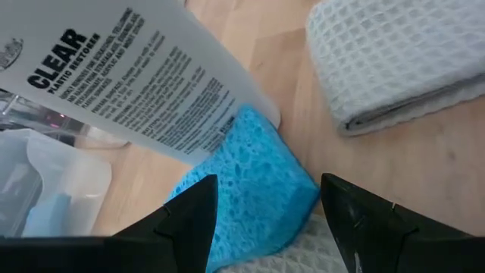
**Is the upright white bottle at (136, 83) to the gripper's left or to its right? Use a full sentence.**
In the photo, the upright white bottle at (136, 83) is found to the left of the gripper.

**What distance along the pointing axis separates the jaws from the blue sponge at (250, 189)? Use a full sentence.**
Depth-wise, along the approach, the blue sponge at (250, 189) lies in front of the fingers by 1.3 cm.

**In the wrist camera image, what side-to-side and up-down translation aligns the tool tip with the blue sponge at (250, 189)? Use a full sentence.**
In the plane normal to the approach direction, the tool must move to align with the blue sponge at (250, 189) by 0.7 cm left and 1.2 cm down.

